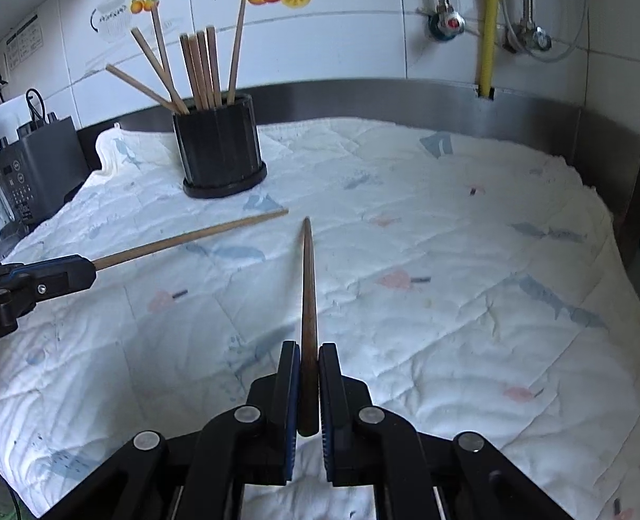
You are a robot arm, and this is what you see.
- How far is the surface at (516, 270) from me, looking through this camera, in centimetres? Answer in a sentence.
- In camera coordinates, the surface at (516, 270) has a depth of 22.5 centimetres.
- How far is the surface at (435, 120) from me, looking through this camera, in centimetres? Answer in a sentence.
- In camera coordinates, the surface at (435, 120) has a depth of 42.8 centimetres.
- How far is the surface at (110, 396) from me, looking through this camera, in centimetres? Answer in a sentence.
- In camera coordinates, the surface at (110, 396) has a depth of 15.6 centimetres.
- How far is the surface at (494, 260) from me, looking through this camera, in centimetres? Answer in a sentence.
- In camera coordinates, the surface at (494, 260) has a depth of 23.8 centimetres.
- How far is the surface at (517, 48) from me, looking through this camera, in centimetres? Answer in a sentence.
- In camera coordinates, the surface at (517, 48) has a depth of 33.9 centimetres.
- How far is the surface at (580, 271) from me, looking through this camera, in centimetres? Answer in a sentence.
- In camera coordinates, the surface at (580, 271) has a depth of 21.5 centimetres.
